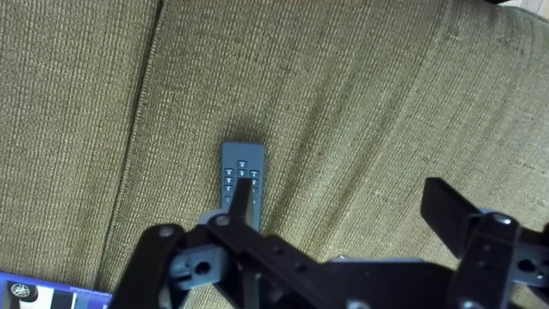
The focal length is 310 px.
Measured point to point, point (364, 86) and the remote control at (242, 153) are 14.3 cm apart.
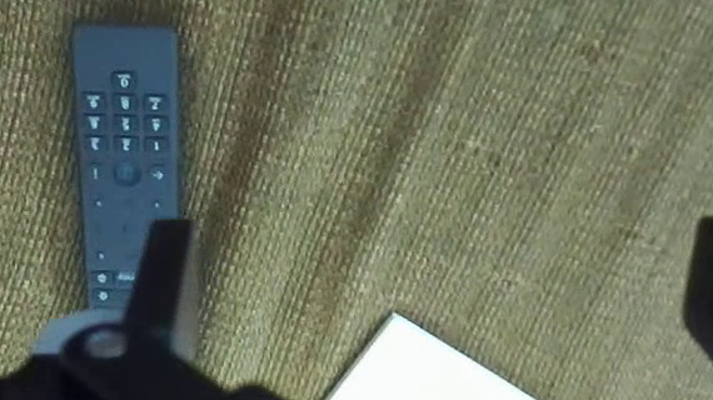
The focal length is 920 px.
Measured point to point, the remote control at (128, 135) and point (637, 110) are 23.1 cm apart.
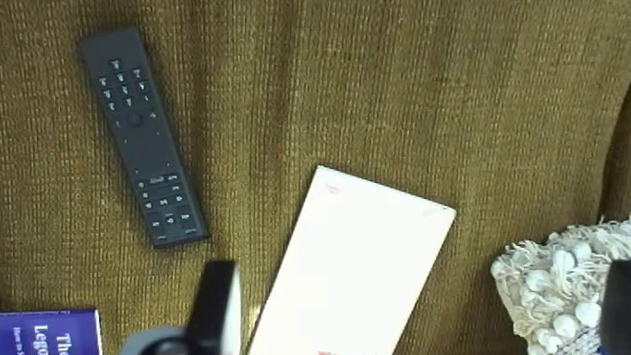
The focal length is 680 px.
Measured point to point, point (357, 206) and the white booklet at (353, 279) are 6.8 cm apart.
